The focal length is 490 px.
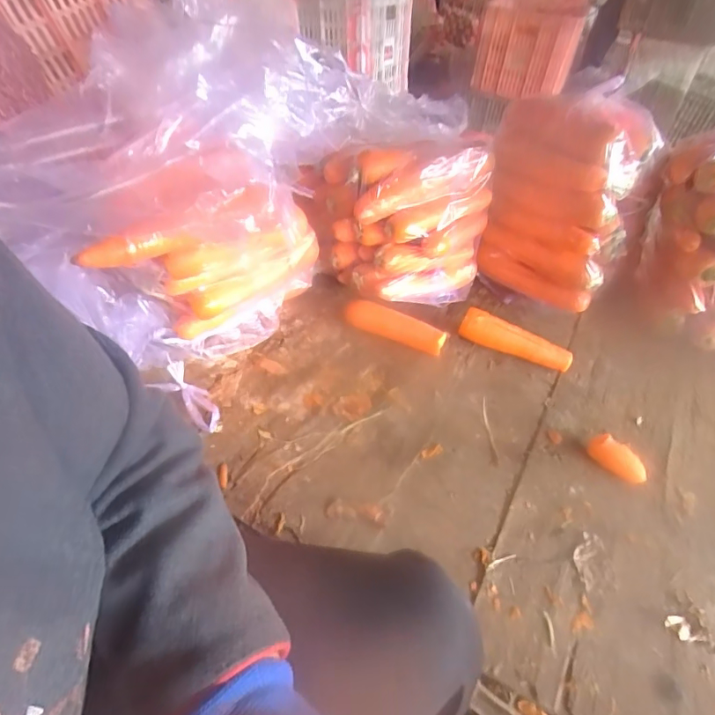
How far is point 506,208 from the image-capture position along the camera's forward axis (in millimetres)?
842

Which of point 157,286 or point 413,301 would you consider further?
point 413,301

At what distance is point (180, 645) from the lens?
24.5cm

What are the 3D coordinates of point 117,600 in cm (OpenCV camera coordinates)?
(-12.7, 12.9, 26.2)

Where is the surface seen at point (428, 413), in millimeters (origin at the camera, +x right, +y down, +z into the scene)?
(96, 75, 667)

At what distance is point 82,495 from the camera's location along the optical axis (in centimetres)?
21.4

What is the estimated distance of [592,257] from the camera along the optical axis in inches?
30.21

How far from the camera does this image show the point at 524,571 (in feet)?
1.704

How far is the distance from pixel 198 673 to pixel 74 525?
96 mm

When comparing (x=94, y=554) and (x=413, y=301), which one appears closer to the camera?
(x=94, y=554)

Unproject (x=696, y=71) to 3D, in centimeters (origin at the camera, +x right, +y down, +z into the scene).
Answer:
(130.5, -110.1, 190.6)

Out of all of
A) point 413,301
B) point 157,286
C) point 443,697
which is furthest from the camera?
point 413,301

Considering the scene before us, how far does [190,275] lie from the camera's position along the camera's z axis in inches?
24.08

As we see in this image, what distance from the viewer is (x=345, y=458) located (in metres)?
0.603

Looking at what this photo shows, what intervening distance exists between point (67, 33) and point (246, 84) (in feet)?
1.108

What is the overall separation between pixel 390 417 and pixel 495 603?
0.817 ft

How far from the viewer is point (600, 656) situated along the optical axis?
1.534 ft

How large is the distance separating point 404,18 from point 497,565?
155.7 cm

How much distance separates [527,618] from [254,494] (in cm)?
31.0

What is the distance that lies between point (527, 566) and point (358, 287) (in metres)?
0.471

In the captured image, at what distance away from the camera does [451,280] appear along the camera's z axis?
33.56 inches

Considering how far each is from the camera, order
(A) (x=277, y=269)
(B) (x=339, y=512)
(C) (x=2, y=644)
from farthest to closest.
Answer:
(A) (x=277, y=269) > (B) (x=339, y=512) > (C) (x=2, y=644)

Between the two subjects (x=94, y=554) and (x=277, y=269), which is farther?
(x=277, y=269)
